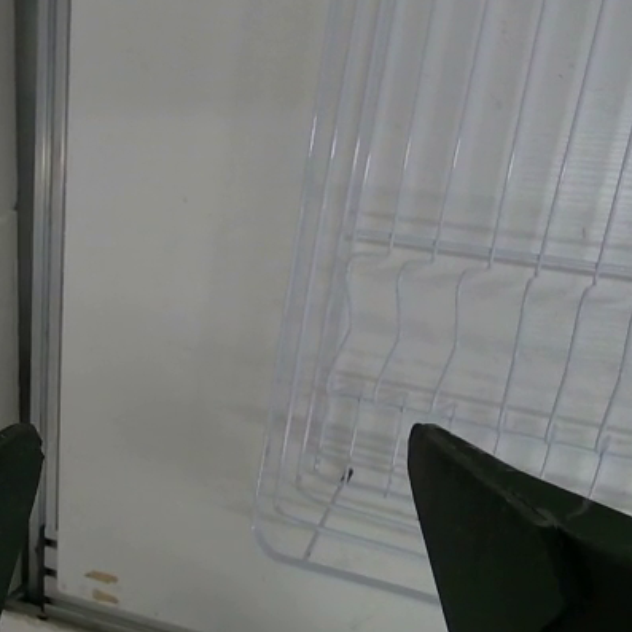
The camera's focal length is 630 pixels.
Is the rack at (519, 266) less than 500 mm from where the fingers end? Reply YES or NO. YES.
